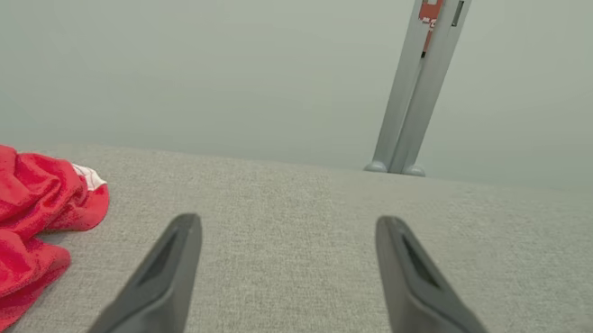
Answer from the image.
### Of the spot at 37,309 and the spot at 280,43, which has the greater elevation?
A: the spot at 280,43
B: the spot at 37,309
A: the spot at 280,43

